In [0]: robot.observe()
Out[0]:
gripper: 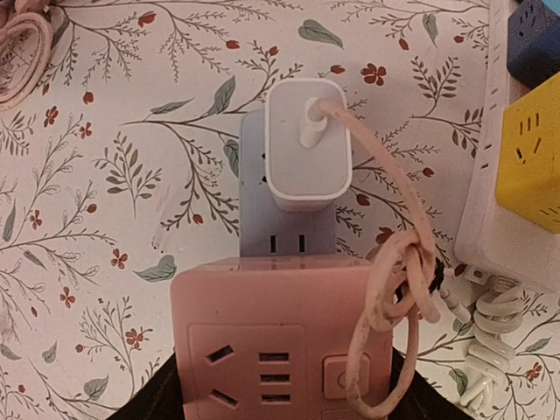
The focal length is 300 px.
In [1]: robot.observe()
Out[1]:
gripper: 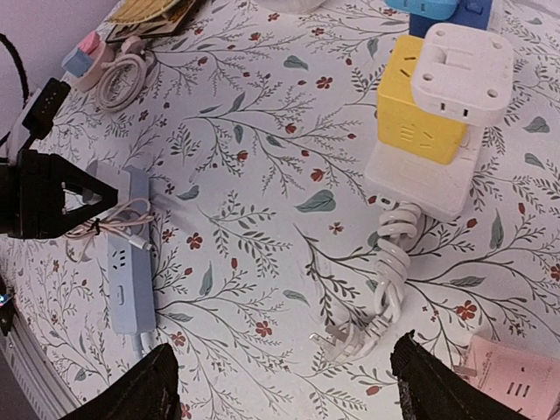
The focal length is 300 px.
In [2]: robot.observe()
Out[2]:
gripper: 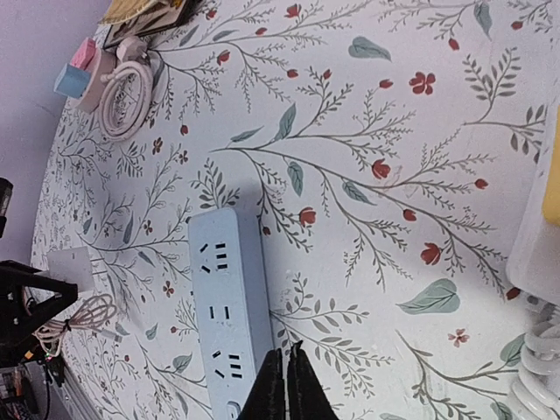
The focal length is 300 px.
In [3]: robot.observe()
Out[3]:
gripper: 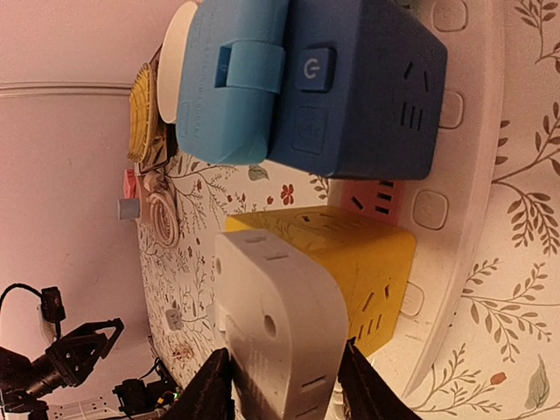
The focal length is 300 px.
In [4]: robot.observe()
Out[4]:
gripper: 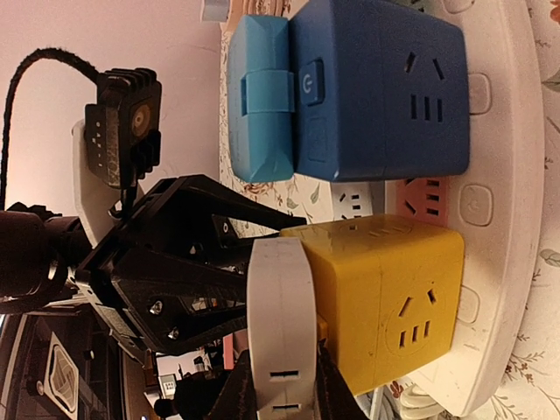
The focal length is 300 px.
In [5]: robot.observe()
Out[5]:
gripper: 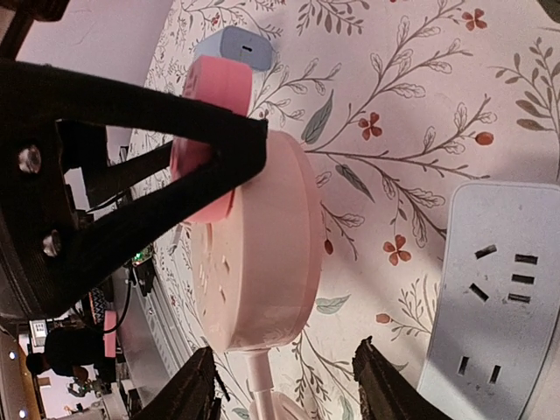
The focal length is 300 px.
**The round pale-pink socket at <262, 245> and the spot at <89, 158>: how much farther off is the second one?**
3 cm.

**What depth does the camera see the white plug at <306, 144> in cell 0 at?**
10 cm.

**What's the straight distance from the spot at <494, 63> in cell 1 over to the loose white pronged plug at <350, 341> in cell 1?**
19 cm.

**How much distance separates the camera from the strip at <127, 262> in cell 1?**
26 cm.

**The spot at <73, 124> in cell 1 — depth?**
42 cm.

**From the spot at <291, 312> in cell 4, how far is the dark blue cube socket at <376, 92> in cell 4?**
6 cm.

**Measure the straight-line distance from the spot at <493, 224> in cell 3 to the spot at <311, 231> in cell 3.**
9 cm.

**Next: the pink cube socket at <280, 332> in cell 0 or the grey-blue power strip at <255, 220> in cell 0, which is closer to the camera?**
The pink cube socket.

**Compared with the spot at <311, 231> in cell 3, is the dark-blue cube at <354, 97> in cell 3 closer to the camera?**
Yes.

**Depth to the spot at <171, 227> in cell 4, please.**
17 cm.

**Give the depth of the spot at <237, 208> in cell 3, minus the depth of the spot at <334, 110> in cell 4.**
22 cm.

